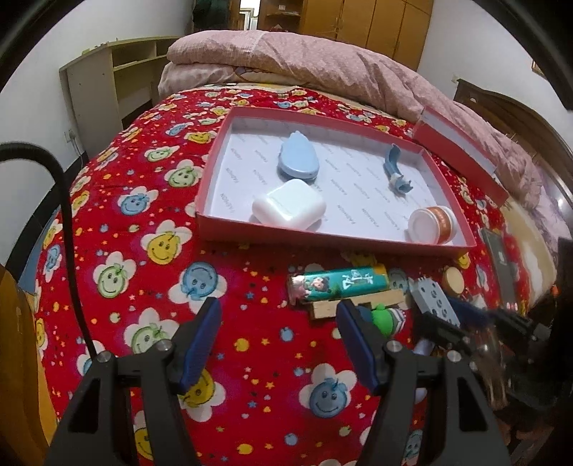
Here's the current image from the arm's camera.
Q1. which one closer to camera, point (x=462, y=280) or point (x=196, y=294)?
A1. point (x=196, y=294)

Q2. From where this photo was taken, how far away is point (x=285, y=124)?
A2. 243 mm

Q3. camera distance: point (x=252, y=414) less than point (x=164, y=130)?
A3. yes

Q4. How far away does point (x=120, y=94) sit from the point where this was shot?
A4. 1008 mm

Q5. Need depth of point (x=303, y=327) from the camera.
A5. 141 mm

